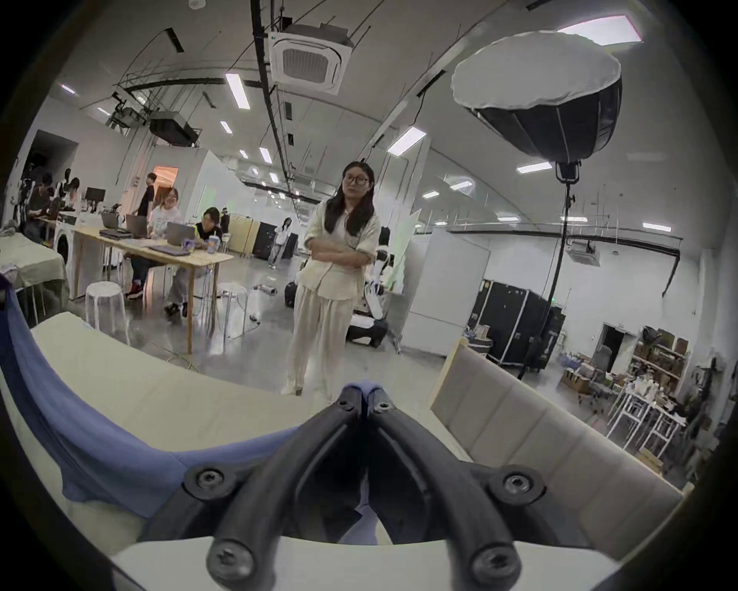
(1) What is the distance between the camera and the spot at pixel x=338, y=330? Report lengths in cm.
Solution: 123.1 cm
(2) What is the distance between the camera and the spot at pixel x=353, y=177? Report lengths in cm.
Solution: 107.6 cm
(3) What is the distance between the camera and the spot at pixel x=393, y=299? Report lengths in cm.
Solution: 349.6 cm
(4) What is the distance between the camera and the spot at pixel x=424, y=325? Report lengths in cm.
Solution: 298.3 cm
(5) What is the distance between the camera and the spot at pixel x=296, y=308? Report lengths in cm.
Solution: 128.4 cm
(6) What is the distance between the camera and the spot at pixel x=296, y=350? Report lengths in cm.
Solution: 129.6 cm
